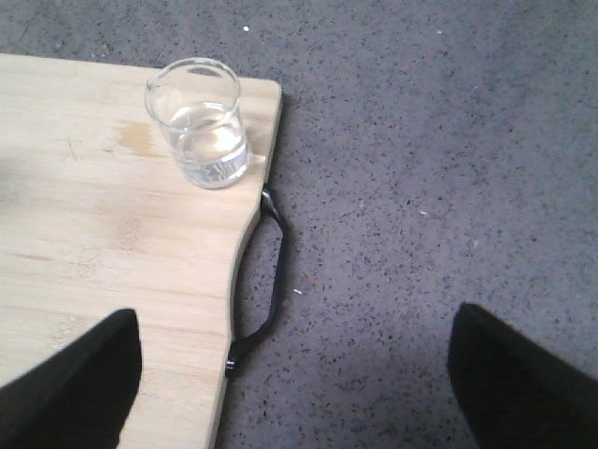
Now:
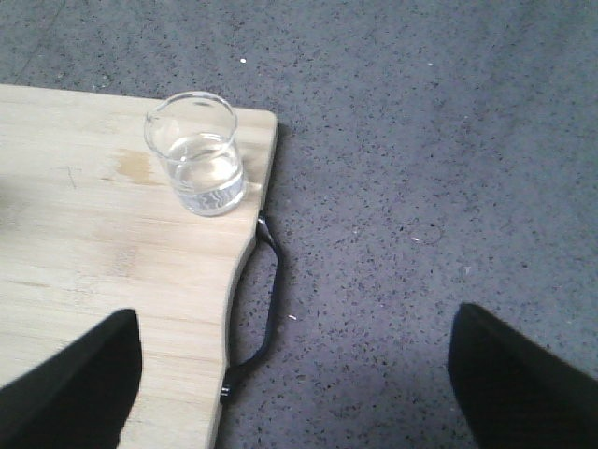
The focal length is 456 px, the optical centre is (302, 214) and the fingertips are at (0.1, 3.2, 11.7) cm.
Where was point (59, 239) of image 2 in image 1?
[61, 212]
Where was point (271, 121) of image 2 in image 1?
[275, 91]
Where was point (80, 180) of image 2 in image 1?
[81, 151]
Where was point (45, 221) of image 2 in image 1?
[46, 193]
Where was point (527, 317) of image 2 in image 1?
[535, 292]
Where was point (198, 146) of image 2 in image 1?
[201, 116]
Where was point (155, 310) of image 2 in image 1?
[159, 283]
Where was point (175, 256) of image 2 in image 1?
[178, 230]
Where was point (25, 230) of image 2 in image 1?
[26, 203]
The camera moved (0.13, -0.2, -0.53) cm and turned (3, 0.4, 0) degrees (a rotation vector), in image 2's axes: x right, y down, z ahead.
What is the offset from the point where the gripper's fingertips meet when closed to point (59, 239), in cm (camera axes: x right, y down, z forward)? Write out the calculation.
Same point in image 1: (61, 212)
Lens distortion: small
Corrected for the turn = (61, 212) rotated by (-3, -0.4, 0) degrees = (57, 236)
Disparity in y = 236 − 239 = -3 px, too small to triangulate
Depth by eye ≈ 27.5 cm
Right of the camera ≈ -14.5 cm
Down from the camera ≈ 1.5 cm
Offset = (right, down, depth) − fingertips = (-14.5, 1.5, 27.5) − (0.1, 3.2, 11.7) = (-14.6, -1.7, 15.8) cm
Between the fingers? no
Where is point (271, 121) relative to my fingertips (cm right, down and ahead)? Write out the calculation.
Same point in image 1: (275, 91)
Lens distortion: small
Corrected for the turn = (275, 91) rotated by (-3, -0.4, 0) degrees = (272, 116)
Disparity in y = 116 − 121 = -5 px, too small to triangulate
Depth by eye ≈ 32.2 cm
Right of the camera = (x − centre x) × depth / focal length = (271 − 302) × 32.2 / 456 = -2.2 cm
Down from the camera = (y − centre y) × depth / focal length = (121 − 214) × 32.2 / 456 = -6.6 cm
Offset = (right, down, depth) − fingertips = (-2.2, -6.6, 32.2) − (0.1, 3.2, 11.7) = (-2.3, -9.8, 20.5) cm
Between the fingers? no
